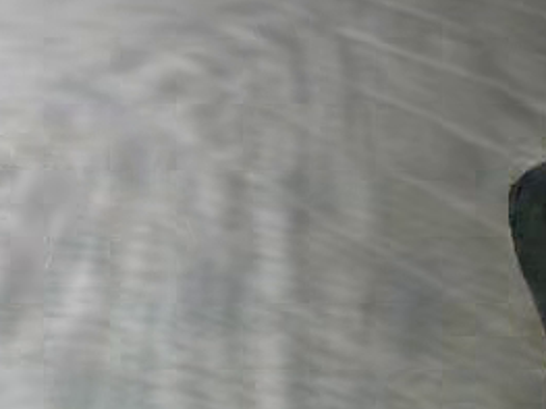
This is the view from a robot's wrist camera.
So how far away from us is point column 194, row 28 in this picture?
around 98.2 centimeters
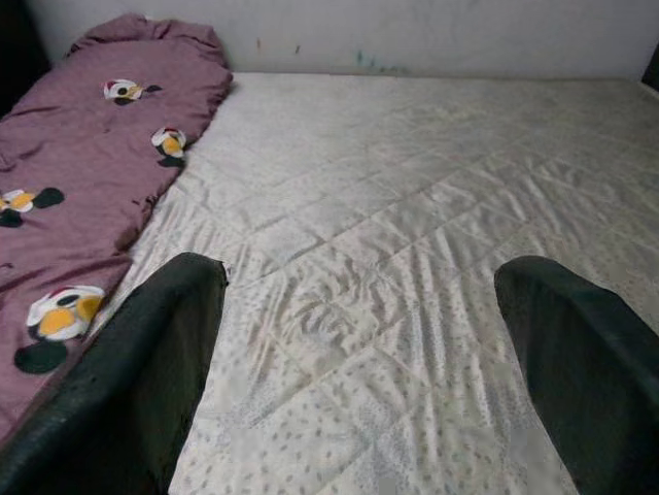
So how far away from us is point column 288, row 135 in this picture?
around 98.9 centimeters
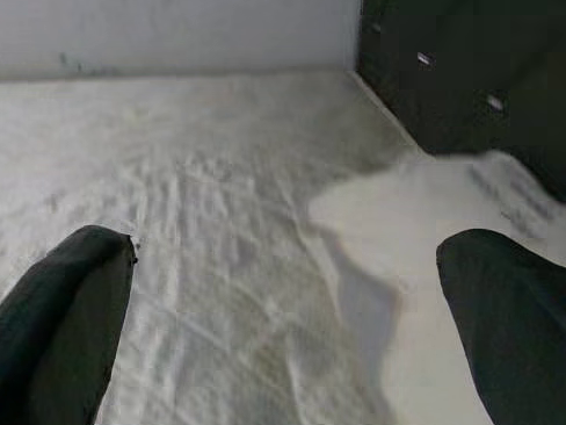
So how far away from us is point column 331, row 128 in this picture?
around 109.5 centimeters
